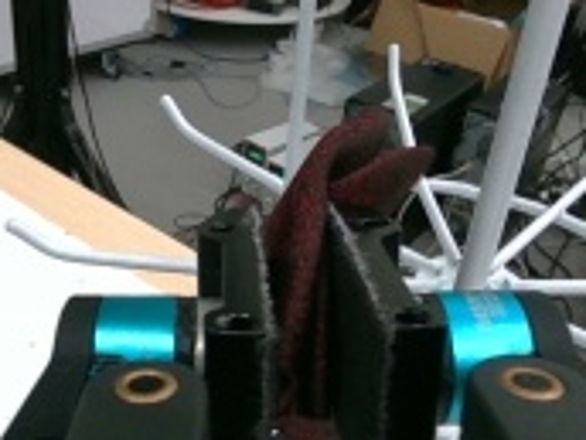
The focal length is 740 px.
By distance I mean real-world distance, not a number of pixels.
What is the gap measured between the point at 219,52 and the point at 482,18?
3.278ft

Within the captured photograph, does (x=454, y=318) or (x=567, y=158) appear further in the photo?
(x=567, y=158)

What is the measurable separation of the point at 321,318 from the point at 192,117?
236.0 centimetres

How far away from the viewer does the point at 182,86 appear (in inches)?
103.29

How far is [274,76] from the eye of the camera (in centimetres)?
274.4

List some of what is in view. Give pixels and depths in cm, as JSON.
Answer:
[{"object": "dark red fabric strap", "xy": [318, 264], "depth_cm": 10.8}]

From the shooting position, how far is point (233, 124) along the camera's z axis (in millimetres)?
2400

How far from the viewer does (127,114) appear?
7.803 ft

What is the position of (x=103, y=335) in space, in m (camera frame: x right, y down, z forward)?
(-0.021, 0.013, 0.082)

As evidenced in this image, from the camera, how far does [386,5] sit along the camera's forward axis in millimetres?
2753

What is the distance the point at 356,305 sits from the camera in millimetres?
91

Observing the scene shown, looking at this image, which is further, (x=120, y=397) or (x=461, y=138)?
(x=461, y=138)

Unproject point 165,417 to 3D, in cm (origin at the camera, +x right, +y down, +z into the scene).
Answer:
(-1.1, 1.7, 6.2)

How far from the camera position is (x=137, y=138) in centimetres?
224.7

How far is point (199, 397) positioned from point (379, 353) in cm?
2.4

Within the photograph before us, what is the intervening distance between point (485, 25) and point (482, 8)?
346 mm

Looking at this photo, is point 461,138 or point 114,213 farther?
point 461,138

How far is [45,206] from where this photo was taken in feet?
1.94
